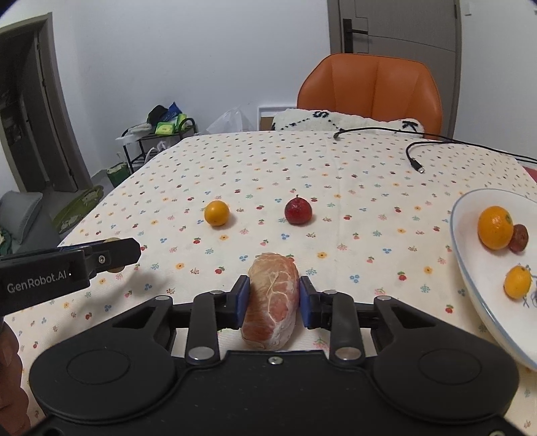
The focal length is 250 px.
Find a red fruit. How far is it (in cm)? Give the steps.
Position in the image: (299, 212)
Endpoints: (289, 200), (305, 222)
Apparent size = √((305 − 289)² + (222 − 200)²) = 27 px
True size ≈ 2.5 cm
Distance from the camera = focal length × true size ÷ apparent size = 250 × 2.5 ÷ 27 = 23.1 cm
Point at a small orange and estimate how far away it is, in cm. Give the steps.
Position in the image: (217, 211)
Endpoints: (216, 200), (216, 226)
Apparent size = 226 − 200 = 26 px
True size ≈ 2.5 cm
Distance from the camera = focal length × true size ÷ apparent size = 250 × 2.5 ÷ 26 = 24.0 cm
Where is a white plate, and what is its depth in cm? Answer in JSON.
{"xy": [483, 282], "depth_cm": 14.3}
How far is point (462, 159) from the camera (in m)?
0.33
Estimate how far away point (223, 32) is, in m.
1.29
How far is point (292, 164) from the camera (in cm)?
33.4
